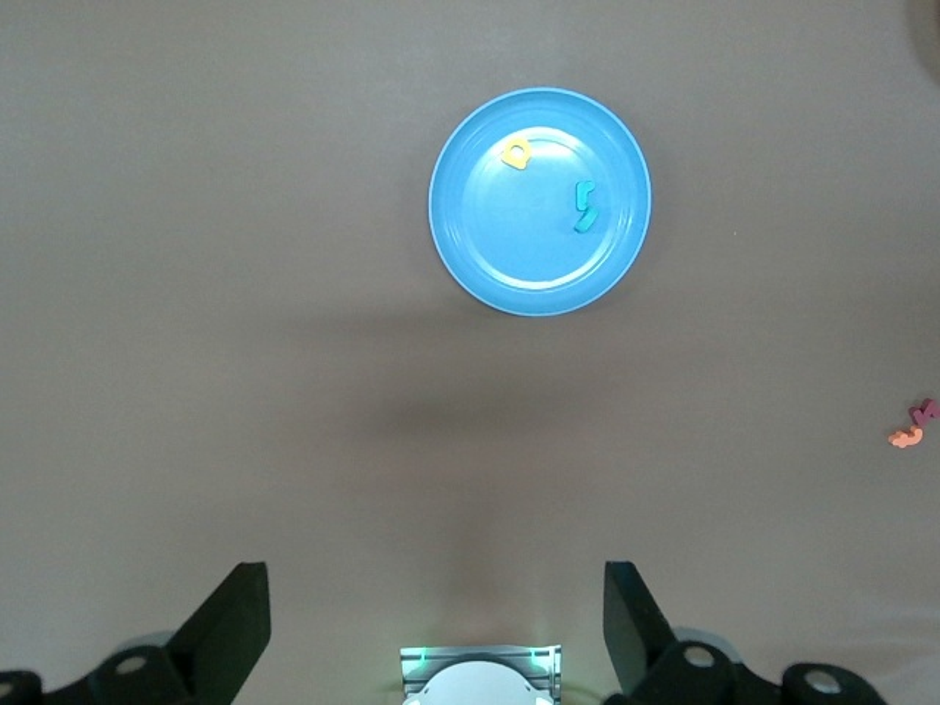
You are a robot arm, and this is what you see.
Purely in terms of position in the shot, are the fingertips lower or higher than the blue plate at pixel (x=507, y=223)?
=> lower
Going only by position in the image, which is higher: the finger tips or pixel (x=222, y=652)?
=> the finger tips
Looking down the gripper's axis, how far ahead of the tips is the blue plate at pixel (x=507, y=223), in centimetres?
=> about 37.8cm
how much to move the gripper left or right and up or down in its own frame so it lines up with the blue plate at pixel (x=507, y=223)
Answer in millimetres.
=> 40mm to the right, 155mm up
